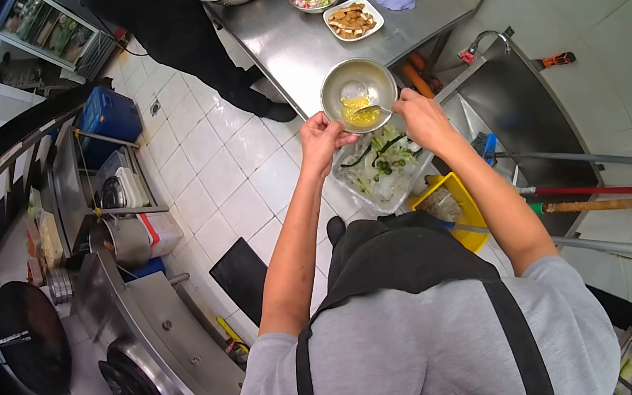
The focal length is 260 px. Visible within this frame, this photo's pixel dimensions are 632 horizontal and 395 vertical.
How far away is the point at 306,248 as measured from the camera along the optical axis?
446mm

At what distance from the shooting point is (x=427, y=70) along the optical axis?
3.307 feet

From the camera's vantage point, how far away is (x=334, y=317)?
27.6cm

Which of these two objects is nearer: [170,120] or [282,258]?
[282,258]

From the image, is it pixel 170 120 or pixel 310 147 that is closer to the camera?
pixel 310 147

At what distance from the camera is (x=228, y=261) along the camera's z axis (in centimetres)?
152.8

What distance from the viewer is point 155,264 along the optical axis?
4.805 feet

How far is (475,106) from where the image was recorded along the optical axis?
3.068ft

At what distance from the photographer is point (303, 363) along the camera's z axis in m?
0.227

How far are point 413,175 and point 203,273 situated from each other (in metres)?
1.404

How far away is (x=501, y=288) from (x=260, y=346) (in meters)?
0.320

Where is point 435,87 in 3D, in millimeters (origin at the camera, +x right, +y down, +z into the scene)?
(590, -558, 1094)

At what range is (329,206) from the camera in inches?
55.27

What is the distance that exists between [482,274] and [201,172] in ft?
5.338

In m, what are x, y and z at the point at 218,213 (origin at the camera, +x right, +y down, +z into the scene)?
(-0.613, 0.102, 1.521)

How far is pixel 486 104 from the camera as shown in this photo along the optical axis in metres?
0.880

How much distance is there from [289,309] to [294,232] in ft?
0.439

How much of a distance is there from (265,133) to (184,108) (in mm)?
684

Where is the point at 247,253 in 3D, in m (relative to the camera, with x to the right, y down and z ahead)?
(-0.420, 0.341, 1.491)

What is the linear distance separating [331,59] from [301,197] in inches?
17.32
